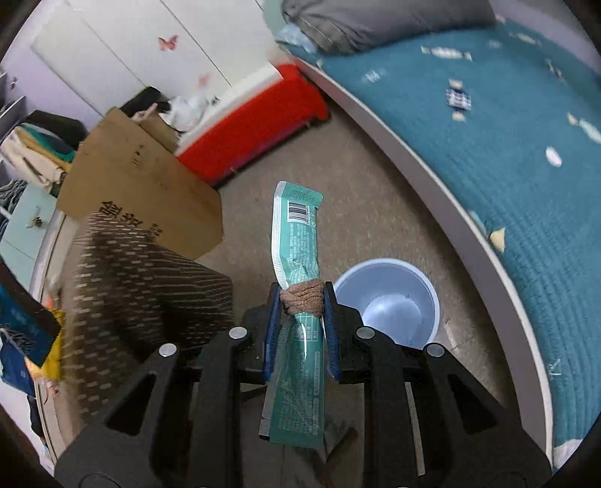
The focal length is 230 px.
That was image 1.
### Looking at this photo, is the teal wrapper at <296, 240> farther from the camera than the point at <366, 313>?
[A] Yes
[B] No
B

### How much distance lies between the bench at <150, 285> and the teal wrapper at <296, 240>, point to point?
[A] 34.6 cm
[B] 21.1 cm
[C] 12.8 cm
B

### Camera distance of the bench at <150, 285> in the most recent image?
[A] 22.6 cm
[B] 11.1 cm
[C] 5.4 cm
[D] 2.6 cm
A

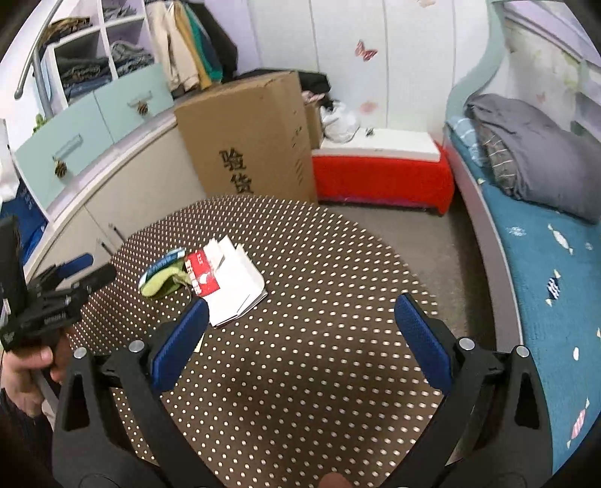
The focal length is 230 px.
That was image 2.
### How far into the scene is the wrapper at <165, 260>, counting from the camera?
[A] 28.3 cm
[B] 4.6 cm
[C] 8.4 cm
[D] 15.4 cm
A

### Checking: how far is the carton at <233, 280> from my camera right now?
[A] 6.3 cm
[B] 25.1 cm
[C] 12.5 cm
B

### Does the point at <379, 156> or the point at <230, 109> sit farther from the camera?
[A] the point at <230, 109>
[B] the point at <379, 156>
B

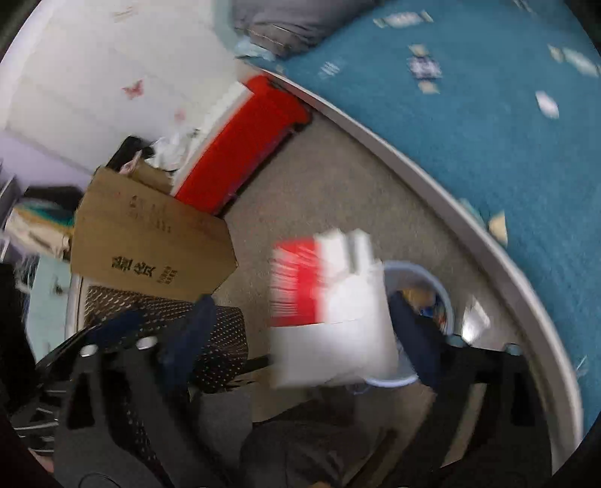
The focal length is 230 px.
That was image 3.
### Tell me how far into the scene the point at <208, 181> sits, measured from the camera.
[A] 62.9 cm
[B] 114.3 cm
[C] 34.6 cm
B

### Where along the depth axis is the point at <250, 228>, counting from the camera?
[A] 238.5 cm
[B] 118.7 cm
B

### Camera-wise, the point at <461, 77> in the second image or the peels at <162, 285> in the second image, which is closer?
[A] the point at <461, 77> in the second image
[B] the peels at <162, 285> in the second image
B

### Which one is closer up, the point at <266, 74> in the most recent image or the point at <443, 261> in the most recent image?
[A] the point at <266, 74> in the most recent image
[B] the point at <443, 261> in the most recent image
B

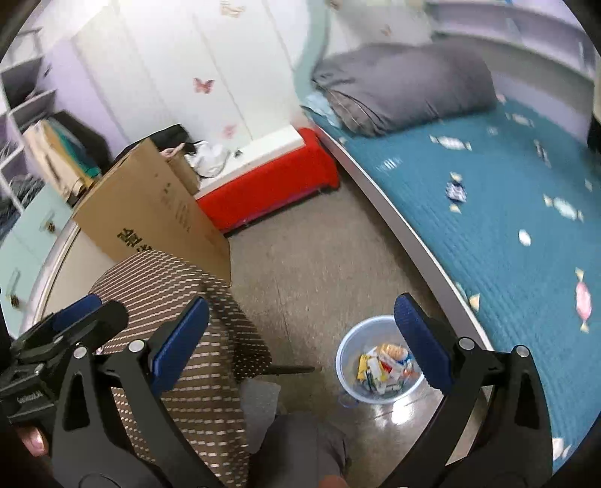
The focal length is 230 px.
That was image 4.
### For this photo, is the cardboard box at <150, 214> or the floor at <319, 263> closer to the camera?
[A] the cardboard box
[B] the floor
A

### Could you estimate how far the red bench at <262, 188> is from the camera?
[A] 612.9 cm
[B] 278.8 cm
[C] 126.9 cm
C

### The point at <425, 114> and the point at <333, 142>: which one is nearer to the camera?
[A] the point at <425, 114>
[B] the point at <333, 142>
A

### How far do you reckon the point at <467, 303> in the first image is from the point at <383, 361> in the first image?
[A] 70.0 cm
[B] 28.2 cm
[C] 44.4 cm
A

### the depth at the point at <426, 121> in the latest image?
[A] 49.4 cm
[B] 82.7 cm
B

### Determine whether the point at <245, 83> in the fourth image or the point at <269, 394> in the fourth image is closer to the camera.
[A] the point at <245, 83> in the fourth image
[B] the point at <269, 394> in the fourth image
B

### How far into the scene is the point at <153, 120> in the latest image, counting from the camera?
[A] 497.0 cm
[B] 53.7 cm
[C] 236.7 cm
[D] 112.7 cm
D

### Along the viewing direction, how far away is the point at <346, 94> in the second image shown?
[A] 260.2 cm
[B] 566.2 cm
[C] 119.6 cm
C

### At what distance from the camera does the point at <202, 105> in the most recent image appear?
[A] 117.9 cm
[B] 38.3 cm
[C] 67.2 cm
A

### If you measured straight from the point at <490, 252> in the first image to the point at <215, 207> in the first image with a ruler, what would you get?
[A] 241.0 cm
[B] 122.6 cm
B

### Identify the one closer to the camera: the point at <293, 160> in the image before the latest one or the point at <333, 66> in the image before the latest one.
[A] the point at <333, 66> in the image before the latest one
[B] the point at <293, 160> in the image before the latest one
A

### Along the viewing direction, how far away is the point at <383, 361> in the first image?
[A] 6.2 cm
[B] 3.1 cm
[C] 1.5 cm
A

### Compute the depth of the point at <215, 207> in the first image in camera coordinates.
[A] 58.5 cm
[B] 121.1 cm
B

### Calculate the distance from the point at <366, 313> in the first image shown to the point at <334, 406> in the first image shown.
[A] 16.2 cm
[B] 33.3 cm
B

